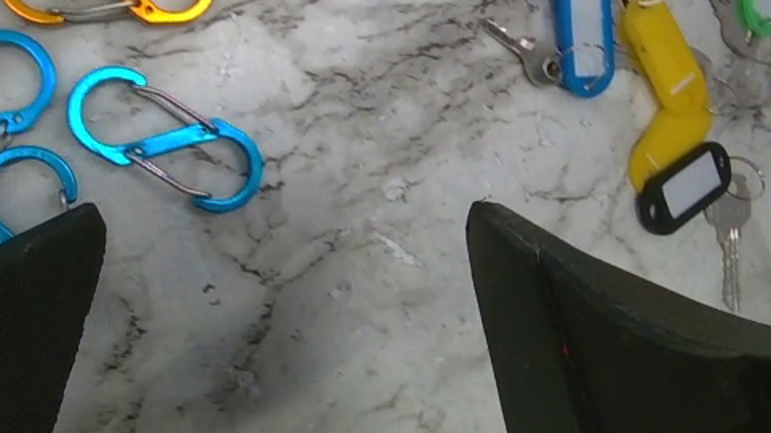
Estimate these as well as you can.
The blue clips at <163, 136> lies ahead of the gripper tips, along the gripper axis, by 0.019 m.
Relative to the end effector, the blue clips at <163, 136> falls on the left.
